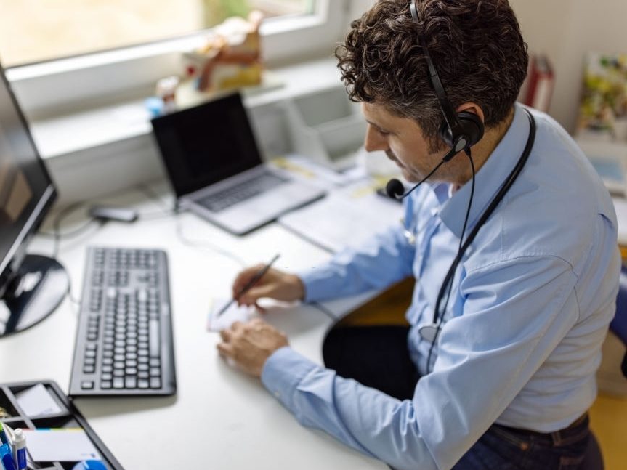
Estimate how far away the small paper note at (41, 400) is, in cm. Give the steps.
Endpoints: (35, 384), (60, 415)
Real size ≈ 6.4 cm
Size in the image = sqrt((60 - 35)^2 + (415 - 384)^2) = 40 px
Focal length ≈ 620 px
Distance from the camera = focal length * real size / size in the image = 620 * 6.4 / 40 = 99.2 cm
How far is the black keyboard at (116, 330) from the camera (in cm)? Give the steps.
Endpoints: (123, 247), (123, 396)
Real size ≈ 27.9 cm
Size in the image = 396 - 247 = 149 px
Distance from the camera = focal length * real size / size in the image = 620 * 27.9 / 149 = 116.1 cm
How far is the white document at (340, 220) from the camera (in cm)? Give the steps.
Endpoints: (278, 221), (402, 208)
Real size ≈ 31.0 cm
Size in the image = sqrt((402 - 278)^2 + (221 - 208)^2) = 125 px
Distance from the camera = focal length * real size / size in the image = 620 * 31.0 / 125 = 153.8 cm
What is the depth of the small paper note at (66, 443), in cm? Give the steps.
Endpoints: (26, 447), (94, 445)
Real size ≈ 10.1 cm
Size in the image = sqrt((94 - 26)^2 + (447 - 445)^2) = 68 px
Distance from the camera = focal length * real size / size in the image = 620 * 10.1 / 68 = 92.1 cm
